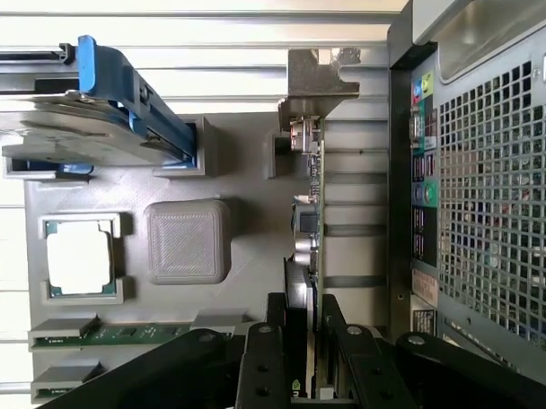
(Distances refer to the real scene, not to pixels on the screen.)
Now find how far the spot at (x=377, y=379) is from the spot at (x=210, y=236).
68 mm
which one closer to camera, the spot at (x=243, y=14) or the spot at (x=210, y=236)?
the spot at (x=210, y=236)
The spot at (x=243, y=14) from the spot at (x=136, y=302), distance?
230 mm
Straight-line distance, the spot at (x=406, y=206) to the spot at (x=85, y=41)?
217 mm
Would you say the spot at (x=136, y=302) sits under 100 mm away from the camera? Return a boolean.
false
The spot at (x=240, y=186) is further than the spot at (x=377, y=379) by how much?
181 mm
Of the spot at (x=85, y=41) and the spot at (x=406, y=206), which has the smaller depth?
the spot at (x=85, y=41)
